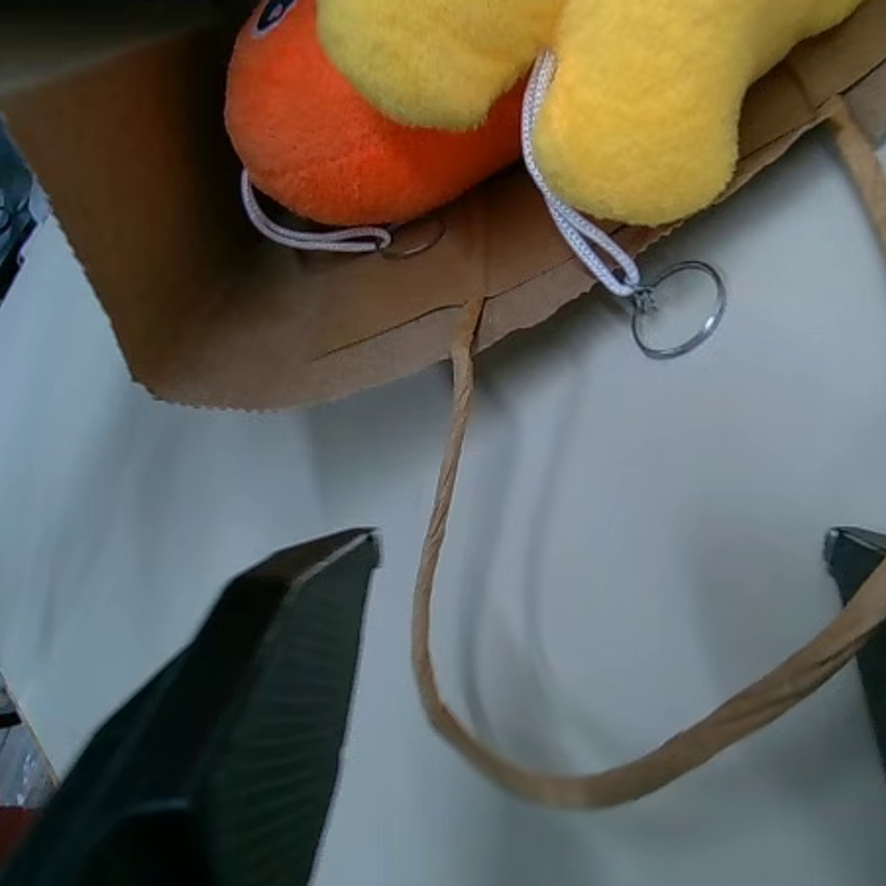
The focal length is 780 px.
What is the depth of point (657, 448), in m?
0.136
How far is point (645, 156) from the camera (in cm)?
10.9
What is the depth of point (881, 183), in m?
0.116
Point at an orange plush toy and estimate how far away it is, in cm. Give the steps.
Position in the image: (317, 148)
Opposite edges: (229, 75), (478, 181)
Span in the image = √((478 − 229)² + (181 − 75)²) = 271 px
Real span ≈ 5.5 cm
Distance from the camera = focal length × real span / span in the image = 780 × 5.5 / 271 = 15.8 cm
